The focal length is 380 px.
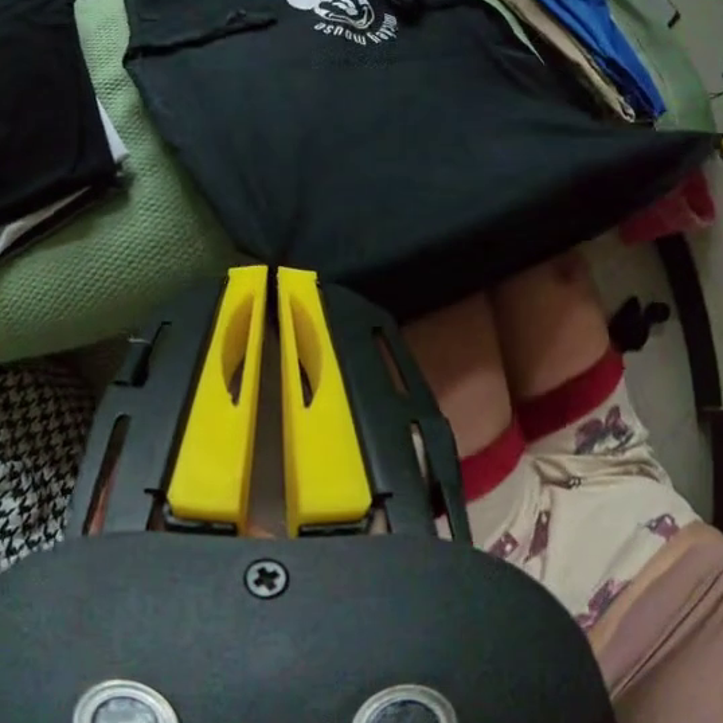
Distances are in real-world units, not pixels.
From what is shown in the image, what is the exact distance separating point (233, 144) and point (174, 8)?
0.192 m

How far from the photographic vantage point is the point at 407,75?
0.324 metres

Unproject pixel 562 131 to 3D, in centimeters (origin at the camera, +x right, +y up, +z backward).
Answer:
(25.5, 25.4, -37.0)

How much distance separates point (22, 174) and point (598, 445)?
590 millimetres

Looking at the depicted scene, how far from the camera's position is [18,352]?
257 mm

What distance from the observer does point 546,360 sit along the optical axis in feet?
1.114

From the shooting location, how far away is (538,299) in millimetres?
323

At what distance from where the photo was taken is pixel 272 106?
0.288 meters

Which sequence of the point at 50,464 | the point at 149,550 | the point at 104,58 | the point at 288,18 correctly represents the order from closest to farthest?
the point at 149,550
the point at 104,58
the point at 288,18
the point at 50,464

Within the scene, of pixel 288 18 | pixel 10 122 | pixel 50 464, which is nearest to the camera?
pixel 10 122

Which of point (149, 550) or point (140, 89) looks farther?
point (140, 89)

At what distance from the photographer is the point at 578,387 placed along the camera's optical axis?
1.129 feet

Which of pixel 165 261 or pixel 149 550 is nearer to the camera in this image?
pixel 149 550

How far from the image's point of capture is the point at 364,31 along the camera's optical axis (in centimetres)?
31.1

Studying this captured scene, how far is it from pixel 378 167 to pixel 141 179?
212 mm

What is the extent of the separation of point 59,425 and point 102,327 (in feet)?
0.782

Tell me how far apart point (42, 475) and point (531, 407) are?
0.563 metres

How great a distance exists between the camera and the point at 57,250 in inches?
9.40

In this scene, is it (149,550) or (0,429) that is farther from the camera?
(0,429)

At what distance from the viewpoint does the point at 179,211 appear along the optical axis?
27.5cm

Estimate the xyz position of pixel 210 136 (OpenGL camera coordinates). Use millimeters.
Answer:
(-127, 196, -272)

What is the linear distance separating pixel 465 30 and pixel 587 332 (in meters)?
0.376

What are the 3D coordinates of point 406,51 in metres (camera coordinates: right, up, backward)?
(0.068, 0.328, -0.325)
